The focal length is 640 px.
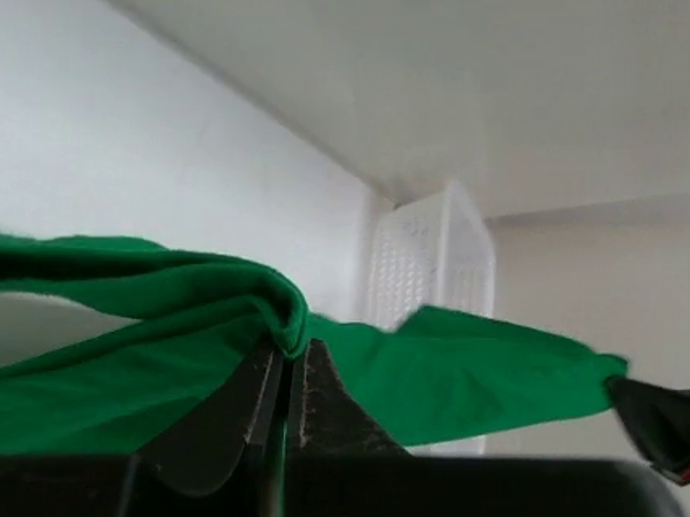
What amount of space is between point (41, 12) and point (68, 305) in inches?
6.75

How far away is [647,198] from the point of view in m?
0.874

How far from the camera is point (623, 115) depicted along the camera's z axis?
2.002 ft

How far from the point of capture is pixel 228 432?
0.282ft

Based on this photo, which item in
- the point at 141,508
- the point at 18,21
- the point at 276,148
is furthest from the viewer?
the point at 276,148

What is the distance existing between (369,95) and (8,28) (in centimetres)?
30.9

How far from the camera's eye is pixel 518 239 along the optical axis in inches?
38.04

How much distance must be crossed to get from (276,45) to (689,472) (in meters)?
0.467

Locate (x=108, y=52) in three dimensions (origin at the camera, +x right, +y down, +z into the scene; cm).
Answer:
(-15.4, -13.4, 40.8)

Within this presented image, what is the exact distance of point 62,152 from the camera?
14.64 inches

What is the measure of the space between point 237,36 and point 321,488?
47.9 cm

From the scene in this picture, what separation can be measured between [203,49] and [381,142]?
0.780ft

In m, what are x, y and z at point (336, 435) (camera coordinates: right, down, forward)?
(-0.001, 0.024, 0.086)

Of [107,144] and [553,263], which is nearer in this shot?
[107,144]

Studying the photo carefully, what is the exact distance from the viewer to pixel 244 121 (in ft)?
1.793

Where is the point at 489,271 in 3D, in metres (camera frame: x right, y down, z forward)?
(0.210, 0.019, 0.935)

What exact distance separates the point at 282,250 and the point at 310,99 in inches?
5.58

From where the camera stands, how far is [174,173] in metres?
0.465

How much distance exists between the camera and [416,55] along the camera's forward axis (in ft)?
1.646

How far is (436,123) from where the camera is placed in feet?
2.053

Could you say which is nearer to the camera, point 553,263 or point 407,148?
point 407,148

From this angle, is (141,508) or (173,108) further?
(173,108)

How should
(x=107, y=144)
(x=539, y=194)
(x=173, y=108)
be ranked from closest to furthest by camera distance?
(x=107, y=144) → (x=173, y=108) → (x=539, y=194)
